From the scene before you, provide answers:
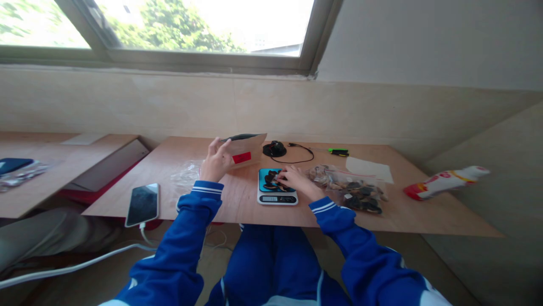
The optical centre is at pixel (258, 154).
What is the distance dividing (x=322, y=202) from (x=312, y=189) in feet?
0.139

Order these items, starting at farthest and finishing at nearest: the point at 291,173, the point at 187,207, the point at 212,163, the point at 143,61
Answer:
the point at 143,61 > the point at 291,173 > the point at 212,163 > the point at 187,207

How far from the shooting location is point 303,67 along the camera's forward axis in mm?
471

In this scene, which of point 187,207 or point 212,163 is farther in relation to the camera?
point 212,163

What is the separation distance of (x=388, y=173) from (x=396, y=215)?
0.753ft

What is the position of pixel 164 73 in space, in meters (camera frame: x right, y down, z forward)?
(-0.347, -0.395, 0.499)

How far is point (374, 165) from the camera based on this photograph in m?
0.609

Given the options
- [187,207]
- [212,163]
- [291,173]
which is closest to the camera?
[187,207]

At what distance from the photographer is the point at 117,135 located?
2.363 feet

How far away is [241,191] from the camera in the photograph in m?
0.488

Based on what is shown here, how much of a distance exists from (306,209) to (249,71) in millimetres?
659

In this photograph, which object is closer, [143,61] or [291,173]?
[291,173]

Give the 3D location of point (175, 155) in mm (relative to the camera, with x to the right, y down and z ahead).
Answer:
(-384, 7, 623)

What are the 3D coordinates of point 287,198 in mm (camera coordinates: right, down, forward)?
(93, 198, 449)

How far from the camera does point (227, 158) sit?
0.378 m

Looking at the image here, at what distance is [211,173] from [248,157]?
0.628 ft

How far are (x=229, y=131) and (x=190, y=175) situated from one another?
345 mm

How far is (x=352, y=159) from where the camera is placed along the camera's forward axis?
0.633 metres

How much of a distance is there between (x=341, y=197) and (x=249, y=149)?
371 mm

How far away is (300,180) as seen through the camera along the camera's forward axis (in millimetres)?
375

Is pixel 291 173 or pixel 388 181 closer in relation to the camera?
pixel 291 173

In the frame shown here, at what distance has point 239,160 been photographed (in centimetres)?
50.0

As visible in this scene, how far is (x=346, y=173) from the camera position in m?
0.506
